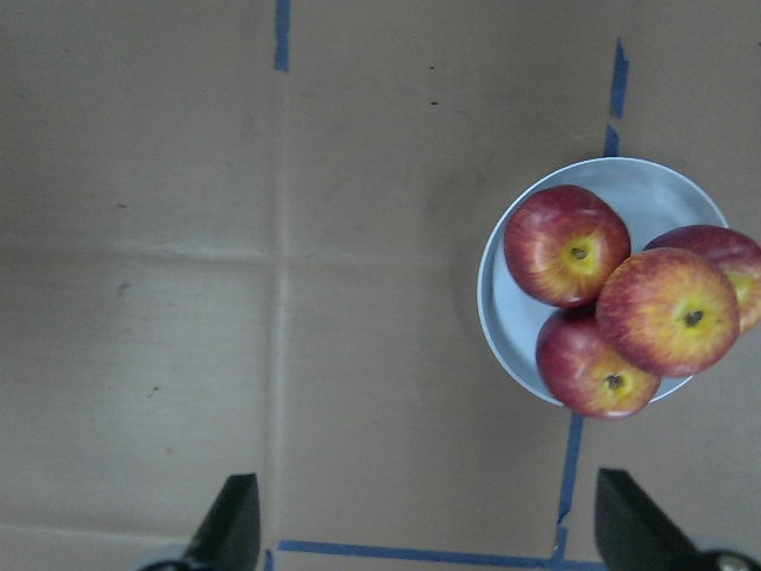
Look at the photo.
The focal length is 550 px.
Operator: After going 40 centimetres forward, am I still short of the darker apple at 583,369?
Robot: nope
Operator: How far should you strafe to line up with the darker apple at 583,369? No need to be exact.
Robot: Something like 0.11 metres right.
